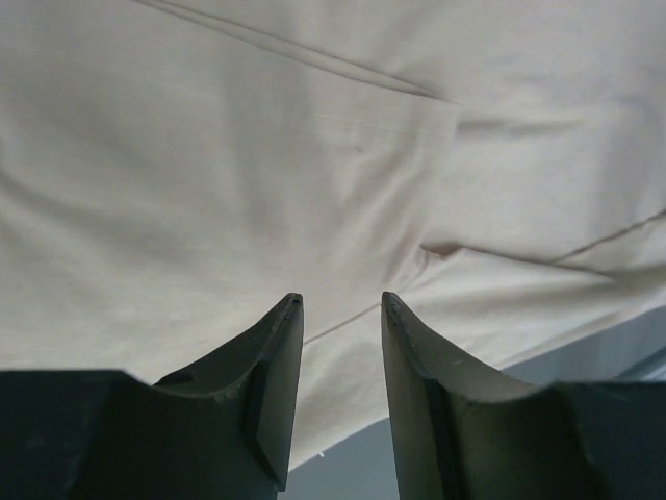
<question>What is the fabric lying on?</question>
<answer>The fabric is lying on a flat grey surface.</answer>
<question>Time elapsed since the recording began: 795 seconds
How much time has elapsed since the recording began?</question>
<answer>795 seconds have elapsed since the recording began.</answer>
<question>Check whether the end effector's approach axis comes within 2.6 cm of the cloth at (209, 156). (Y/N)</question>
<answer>N</answer>
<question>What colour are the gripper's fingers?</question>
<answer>Black</answer>
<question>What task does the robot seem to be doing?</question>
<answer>Handling or folding a cloth</answer>
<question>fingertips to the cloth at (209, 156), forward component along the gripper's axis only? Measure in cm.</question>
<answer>4.4 cm</answer>
